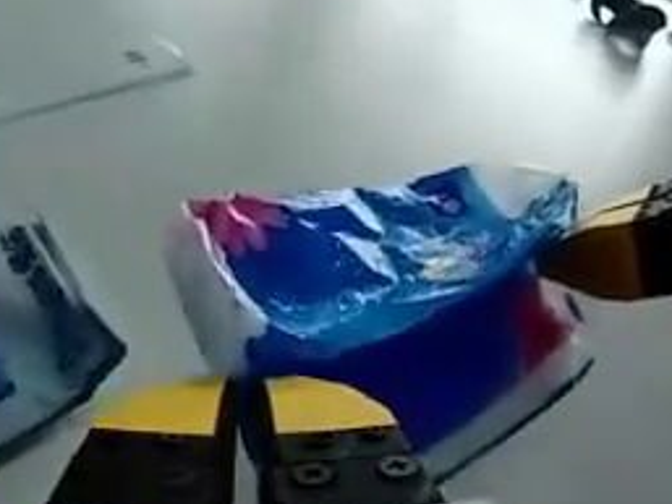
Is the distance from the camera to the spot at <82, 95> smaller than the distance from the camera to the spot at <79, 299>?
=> No
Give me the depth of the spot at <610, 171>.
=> Roughly 46.6 cm
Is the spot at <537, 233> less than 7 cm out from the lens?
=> No
